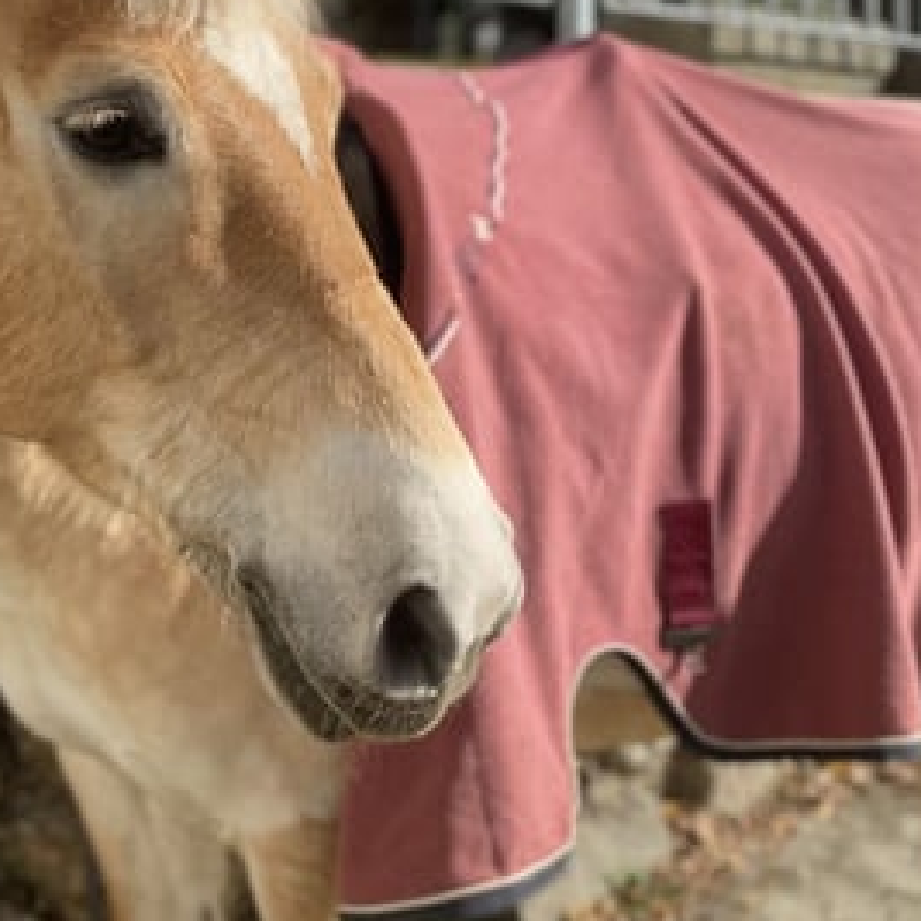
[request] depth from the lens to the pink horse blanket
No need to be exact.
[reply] roughly 1.6 m
